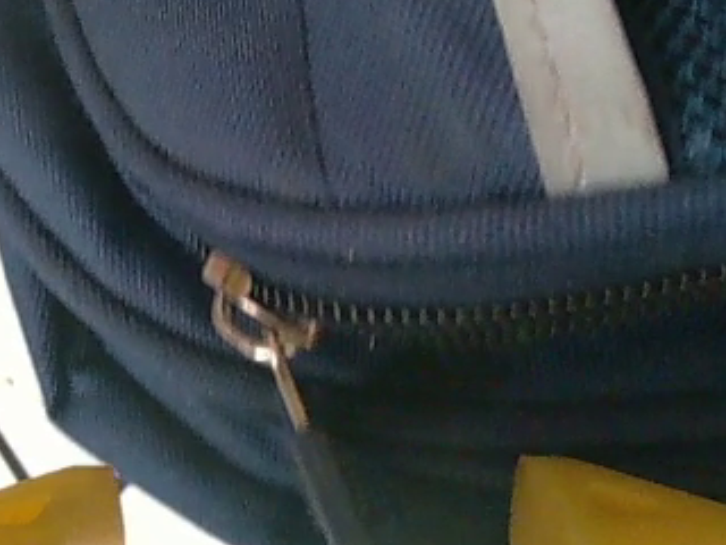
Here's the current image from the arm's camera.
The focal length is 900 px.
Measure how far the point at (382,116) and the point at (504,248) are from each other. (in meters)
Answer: 0.019 meters
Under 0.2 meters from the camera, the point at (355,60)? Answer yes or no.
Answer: Yes
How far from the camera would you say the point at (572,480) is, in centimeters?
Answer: 8.6 centimeters
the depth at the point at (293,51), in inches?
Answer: 3.8 inches
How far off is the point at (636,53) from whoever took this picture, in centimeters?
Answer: 8.3 centimeters
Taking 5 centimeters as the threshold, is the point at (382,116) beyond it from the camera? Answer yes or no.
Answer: Yes
